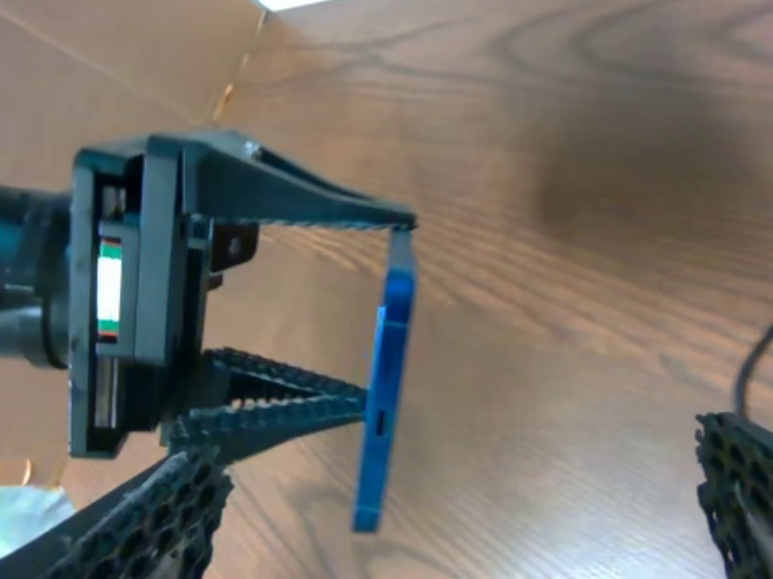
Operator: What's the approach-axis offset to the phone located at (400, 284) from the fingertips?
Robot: 0.041 m
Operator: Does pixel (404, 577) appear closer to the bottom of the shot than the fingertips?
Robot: yes
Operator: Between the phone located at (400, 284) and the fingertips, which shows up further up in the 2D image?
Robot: the phone located at (400, 284)
